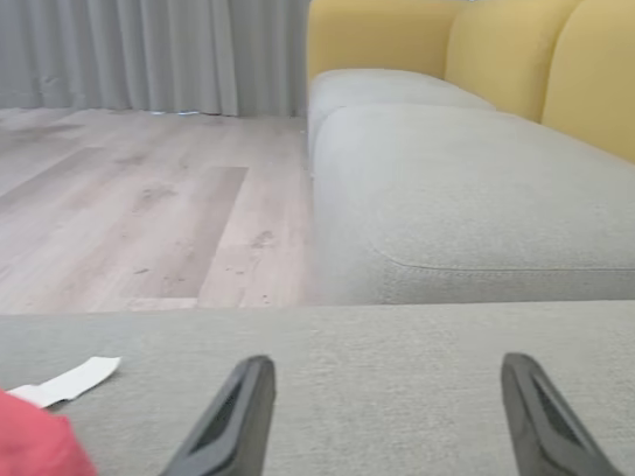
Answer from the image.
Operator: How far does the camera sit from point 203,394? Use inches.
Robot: 10.8
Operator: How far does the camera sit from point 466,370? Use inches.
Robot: 11.4
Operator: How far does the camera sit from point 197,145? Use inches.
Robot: 106.1
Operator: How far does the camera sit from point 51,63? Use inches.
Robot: 137.8
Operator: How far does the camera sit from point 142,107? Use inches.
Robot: 141.5
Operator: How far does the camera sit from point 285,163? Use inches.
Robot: 94.8
